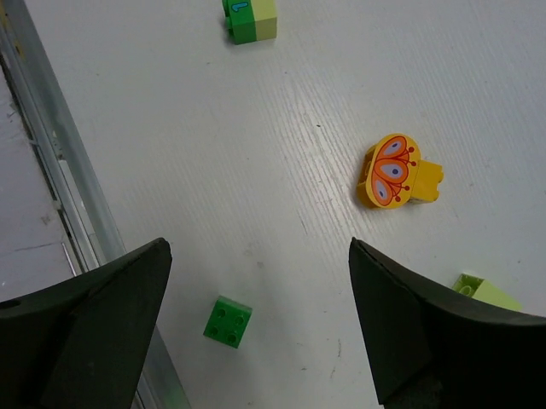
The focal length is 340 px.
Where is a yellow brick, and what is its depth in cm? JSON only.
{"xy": [397, 172], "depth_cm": 27.2}
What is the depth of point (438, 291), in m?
0.09
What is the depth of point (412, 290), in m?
0.09
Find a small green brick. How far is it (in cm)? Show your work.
Pixel: (228, 320)
Opposite edges: (219, 342), (236, 302)
Size in the image = sqrt((236 - 219)^2 + (342 - 302)^2) = 43 px
True size: about 3.5 cm
Depth = focal length * true size / size in the image = 340 * 3.5 / 43 = 27.7 cm
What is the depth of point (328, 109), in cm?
30.5
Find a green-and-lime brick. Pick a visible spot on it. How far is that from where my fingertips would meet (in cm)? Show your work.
Where the fingertips would meet: pixel (259, 246), depth: about 14.9 cm
Green-and-lime brick: pixel (249, 17), depth: about 27.7 cm
Forward = object depth - fingertip depth = 27.7 - 14.9 = 12.8 cm
Right of the fingertips: about -1.4 cm
Down from the fingertips: about -17.7 cm
Total distance = sqrt(forward^2 + right^2 + down^2) = sqrt(12.8^2 + (-1.4)^2 + (-17.7)^2) = 21.9 cm
